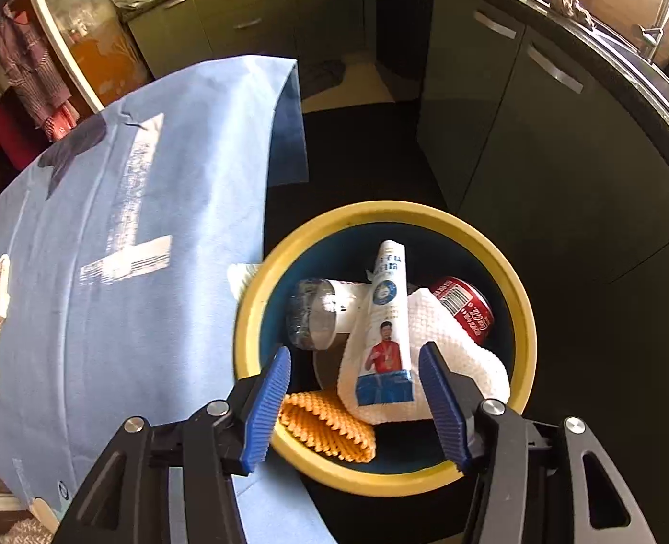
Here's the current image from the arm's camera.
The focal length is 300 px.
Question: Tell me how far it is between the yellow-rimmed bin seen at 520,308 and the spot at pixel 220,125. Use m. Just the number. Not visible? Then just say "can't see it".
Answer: 0.346

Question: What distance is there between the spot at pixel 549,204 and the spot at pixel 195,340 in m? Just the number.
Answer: 0.505

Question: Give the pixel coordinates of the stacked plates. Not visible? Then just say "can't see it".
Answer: can't see it

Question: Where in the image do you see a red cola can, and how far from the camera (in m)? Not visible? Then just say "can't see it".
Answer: 463,305, 0.225m

